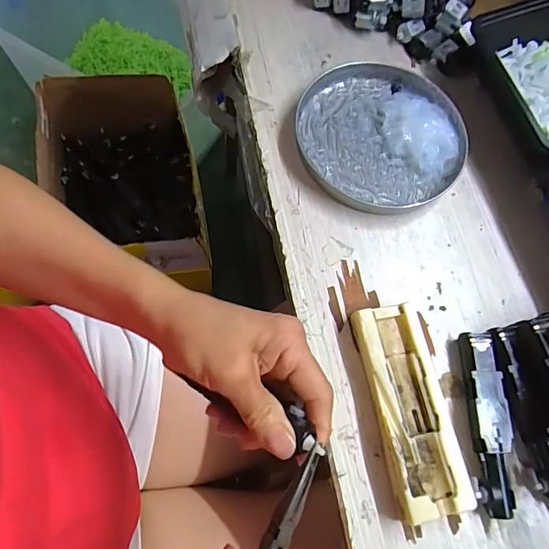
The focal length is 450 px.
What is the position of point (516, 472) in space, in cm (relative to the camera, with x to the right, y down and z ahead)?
(16.9, 13.8, 31.3)

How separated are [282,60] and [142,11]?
953 millimetres

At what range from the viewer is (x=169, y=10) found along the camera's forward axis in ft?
3.67

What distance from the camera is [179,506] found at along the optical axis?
1.403 ft

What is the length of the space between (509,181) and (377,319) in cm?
19.8

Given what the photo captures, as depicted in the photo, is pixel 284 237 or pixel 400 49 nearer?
pixel 284 237

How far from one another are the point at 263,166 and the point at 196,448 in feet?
0.91

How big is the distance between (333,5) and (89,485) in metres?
0.46

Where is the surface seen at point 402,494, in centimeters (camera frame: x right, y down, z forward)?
(8.1, 14.0, 28.3)

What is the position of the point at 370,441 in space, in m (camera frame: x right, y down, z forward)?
(0.066, 0.115, 0.310)

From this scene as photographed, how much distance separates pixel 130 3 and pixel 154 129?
0.56 metres

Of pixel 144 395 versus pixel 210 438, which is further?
pixel 210 438

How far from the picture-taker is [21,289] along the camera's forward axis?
296 mm

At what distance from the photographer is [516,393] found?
314 millimetres

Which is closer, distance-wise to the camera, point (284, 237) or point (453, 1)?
point (284, 237)

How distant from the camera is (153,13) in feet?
3.76

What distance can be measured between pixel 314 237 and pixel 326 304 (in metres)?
0.06

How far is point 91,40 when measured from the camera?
1158 millimetres

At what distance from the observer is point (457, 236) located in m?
0.37

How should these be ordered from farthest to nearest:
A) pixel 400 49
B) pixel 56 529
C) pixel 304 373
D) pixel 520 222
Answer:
pixel 400 49, pixel 520 222, pixel 56 529, pixel 304 373

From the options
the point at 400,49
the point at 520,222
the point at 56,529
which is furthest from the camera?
the point at 400,49

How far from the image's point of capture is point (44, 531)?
0.28 meters

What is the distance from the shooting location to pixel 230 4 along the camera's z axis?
429 mm
